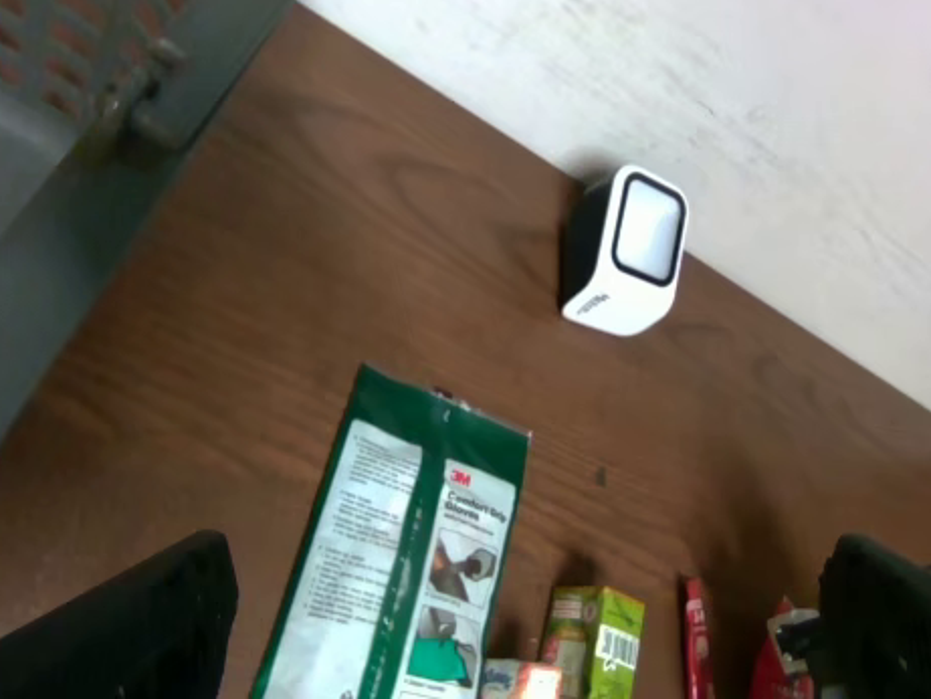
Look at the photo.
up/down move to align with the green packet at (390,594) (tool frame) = down by 237 millimeters
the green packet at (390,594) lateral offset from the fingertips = left by 79 millimeters
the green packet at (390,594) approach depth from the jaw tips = 211 millimeters
